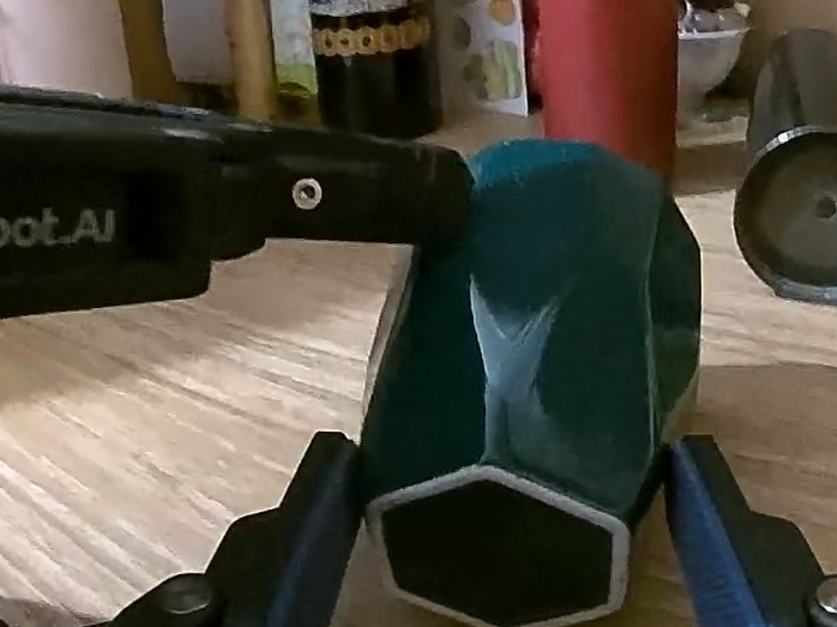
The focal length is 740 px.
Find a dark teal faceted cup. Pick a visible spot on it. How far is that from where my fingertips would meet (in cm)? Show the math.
Where the fingertips would meet: at (513, 474), depth ≈ 12.9 cm
Dark teal faceted cup: at (547, 337), depth ≈ 11.7 cm
Forward = object depth − fingertip depth = 11.7 − 12.9 = -1.2 cm
Right of the fingertips ≈ 0.5 cm
Down from the fingertips ≈ -2.6 cm
Straight-line distance = √(forward² + right² + down²) = √((-1.2)² + 0.5² + (-2.6)²) = 2.9 cm
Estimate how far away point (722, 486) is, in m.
0.103
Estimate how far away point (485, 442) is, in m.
0.106
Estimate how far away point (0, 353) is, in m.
0.230
